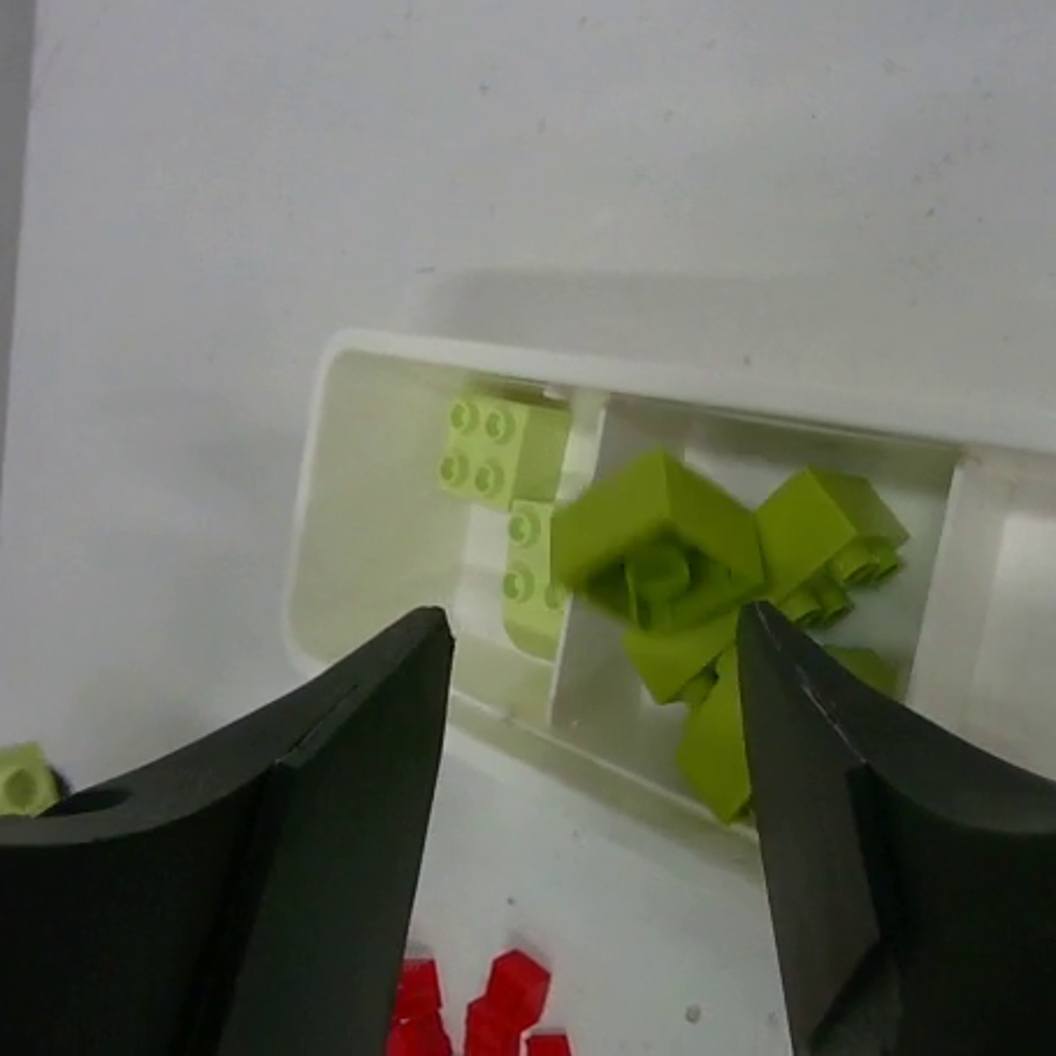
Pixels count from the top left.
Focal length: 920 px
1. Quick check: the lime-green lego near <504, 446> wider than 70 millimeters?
no
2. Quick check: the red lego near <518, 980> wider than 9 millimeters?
yes
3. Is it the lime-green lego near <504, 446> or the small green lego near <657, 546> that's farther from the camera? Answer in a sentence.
Of the lime-green lego near <504, 446> and the small green lego near <657, 546>, the one sitting further away is the lime-green lego.
